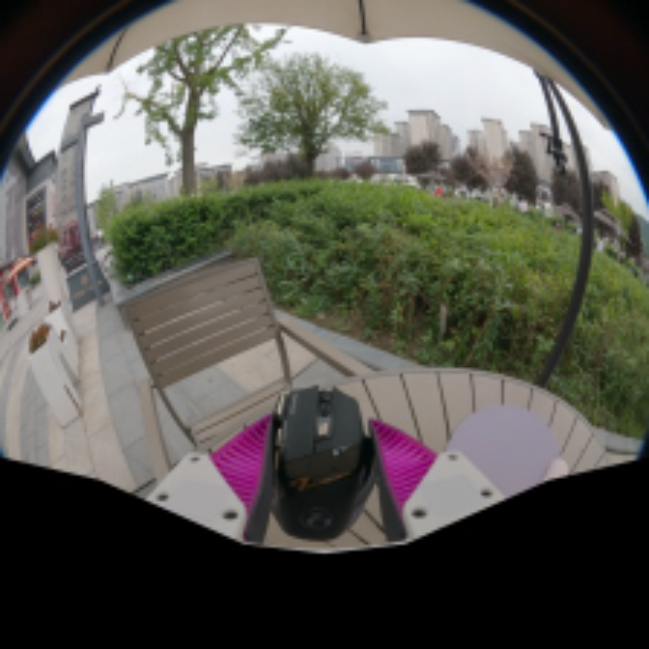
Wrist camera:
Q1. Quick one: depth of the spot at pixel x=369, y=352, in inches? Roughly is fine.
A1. Roughly 65 in.

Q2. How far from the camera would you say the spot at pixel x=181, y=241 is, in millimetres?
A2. Looks like 2591 mm.

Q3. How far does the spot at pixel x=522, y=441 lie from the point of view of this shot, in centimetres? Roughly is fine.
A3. The depth is 27 cm.

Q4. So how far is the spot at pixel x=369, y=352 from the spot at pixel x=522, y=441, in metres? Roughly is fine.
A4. My estimate is 1.39 m.

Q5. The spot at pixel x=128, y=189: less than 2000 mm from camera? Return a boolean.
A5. False

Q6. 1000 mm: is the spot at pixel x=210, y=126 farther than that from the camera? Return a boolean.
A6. True

